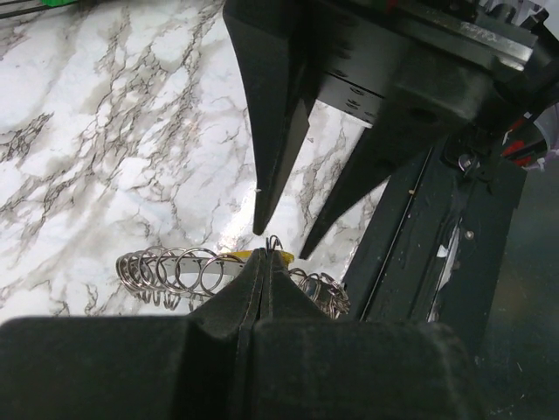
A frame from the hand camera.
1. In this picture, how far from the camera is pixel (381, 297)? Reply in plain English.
It's about 367 millimetres away.
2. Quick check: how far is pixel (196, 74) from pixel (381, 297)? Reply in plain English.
Just about 352 millimetres.
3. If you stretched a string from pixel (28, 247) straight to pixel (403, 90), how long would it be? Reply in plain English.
~374 millimetres
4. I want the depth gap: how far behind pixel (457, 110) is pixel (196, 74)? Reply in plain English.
351 millimetres more distance.
